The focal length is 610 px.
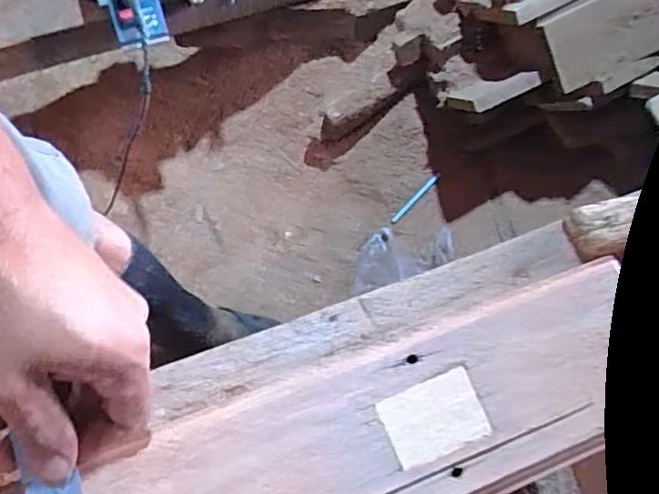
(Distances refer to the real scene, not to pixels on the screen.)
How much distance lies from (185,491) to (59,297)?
12.4cm

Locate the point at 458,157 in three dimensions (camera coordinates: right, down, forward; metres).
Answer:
(0.222, -0.155, 1.067)

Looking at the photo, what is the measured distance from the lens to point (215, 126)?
1234 millimetres

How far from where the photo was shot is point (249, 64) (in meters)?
1.253

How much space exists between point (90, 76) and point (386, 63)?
0.650 m

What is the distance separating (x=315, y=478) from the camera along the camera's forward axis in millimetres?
324

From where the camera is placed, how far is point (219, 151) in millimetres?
1227

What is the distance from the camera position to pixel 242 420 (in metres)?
0.327

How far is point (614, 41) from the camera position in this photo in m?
0.825

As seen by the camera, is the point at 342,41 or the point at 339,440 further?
the point at 342,41

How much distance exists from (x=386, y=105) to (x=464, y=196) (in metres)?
0.210

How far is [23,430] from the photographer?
0.904 feet

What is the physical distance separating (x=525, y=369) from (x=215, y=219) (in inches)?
35.03

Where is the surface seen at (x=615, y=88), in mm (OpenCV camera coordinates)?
(386, -215, 843)

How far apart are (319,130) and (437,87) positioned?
9.27 inches

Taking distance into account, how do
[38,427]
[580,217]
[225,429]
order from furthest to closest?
1. [580,217]
2. [225,429]
3. [38,427]

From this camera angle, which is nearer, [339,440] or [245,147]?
[339,440]

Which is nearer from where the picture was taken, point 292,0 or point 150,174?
point 292,0

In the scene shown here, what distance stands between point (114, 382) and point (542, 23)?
2.464 ft

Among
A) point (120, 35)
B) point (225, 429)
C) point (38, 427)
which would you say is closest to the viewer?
point (38, 427)

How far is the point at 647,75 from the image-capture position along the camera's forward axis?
831 mm

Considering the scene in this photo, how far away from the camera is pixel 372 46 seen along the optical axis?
1.113 metres

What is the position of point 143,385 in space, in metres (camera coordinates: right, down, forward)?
(-0.089, 0.066, 0.290)
